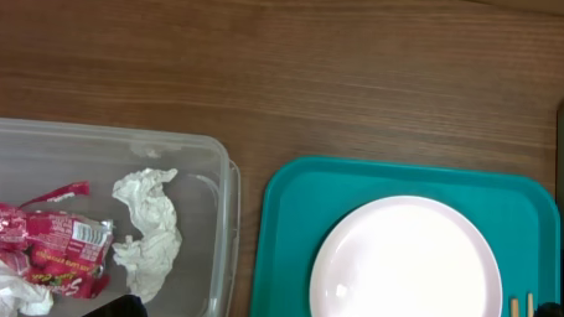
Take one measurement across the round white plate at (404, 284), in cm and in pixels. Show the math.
True size ≈ 18.5 cm
Edges: (310, 295), (501, 295)
Apparent size = 501 - 310 = 191 px
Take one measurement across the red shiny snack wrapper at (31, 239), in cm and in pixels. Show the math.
True size ≈ 5.9 cm
Edges: (26, 278), (36, 212)
Apparent size = sqrt((36 - 26)^2 + (278 - 212)^2) = 67 px
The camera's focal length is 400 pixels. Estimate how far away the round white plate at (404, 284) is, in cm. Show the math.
Depth = focal length * true size / apparent size = 400 * 18.5 / 191 = 38.7 cm
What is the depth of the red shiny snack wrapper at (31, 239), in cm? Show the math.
Depth = focal length * true size / apparent size = 400 * 5.9 / 67 = 35.2 cm
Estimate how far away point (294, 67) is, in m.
0.434
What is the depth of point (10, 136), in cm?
32.5
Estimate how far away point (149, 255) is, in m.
0.371
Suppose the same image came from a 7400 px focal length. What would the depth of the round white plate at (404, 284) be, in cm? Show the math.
Depth = focal length * true size / apparent size = 7400 * 18.5 / 191 = 716.8 cm
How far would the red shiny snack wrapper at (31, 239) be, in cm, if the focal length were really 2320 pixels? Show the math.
Depth = focal length * true size / apparent size = 2320 * 5.9 / 67 = 204.3 cm
